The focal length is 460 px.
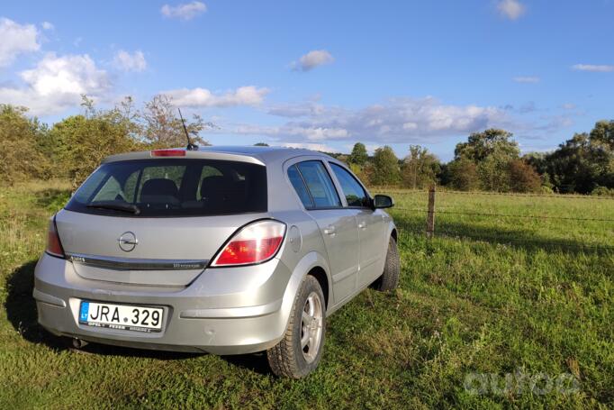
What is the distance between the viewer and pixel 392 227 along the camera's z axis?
5523 mm

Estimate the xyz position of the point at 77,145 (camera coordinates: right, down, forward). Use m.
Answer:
(-6.38, -1.66, 12.91)

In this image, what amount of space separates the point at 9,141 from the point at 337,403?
93.8 feet

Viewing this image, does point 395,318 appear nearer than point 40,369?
No

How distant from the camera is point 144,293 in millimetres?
2699

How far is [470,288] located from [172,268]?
4187 mm

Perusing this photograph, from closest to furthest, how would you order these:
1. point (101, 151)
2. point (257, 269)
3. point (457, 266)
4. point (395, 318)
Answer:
point (257, 269), point (395, 318), point (457, 266), point (101, 151)

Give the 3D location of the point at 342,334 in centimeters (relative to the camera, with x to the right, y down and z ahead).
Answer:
(31, 115, 410)

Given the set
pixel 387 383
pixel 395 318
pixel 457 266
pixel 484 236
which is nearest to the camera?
pixel 387 383

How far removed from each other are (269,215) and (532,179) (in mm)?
52790

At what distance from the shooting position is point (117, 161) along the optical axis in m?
3.38

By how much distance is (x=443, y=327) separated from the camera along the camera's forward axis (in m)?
4.23

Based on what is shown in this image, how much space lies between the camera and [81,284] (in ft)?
9.41

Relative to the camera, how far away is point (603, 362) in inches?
139

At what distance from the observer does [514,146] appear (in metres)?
64.6

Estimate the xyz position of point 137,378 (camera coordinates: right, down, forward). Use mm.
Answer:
(-1171, 1193, 3199)

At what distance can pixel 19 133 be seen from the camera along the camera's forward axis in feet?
93.4

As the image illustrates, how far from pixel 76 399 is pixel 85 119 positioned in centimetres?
1214

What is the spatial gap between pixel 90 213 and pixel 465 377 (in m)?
2.78

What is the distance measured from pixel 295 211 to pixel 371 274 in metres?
1.81

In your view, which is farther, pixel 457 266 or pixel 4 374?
pixel 457 266

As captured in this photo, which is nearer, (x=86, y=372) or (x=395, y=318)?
(x=86, y=372)

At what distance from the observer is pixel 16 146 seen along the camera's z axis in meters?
25.3
